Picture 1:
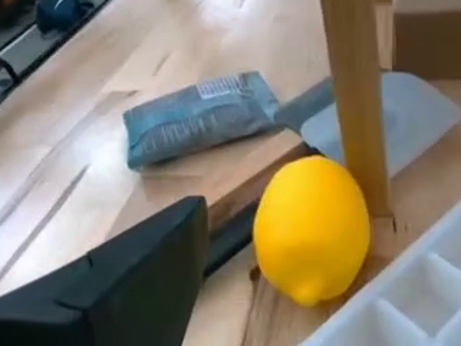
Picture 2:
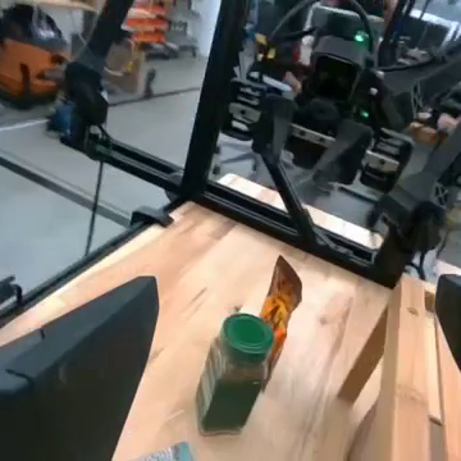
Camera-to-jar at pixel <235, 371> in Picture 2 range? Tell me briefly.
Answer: Estimated at 33.1 centimeters.
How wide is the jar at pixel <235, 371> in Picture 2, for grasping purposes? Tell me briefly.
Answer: Best guess: 5.2 centimeters.
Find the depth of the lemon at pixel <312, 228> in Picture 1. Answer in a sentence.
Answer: That's 18.2 centimeters.
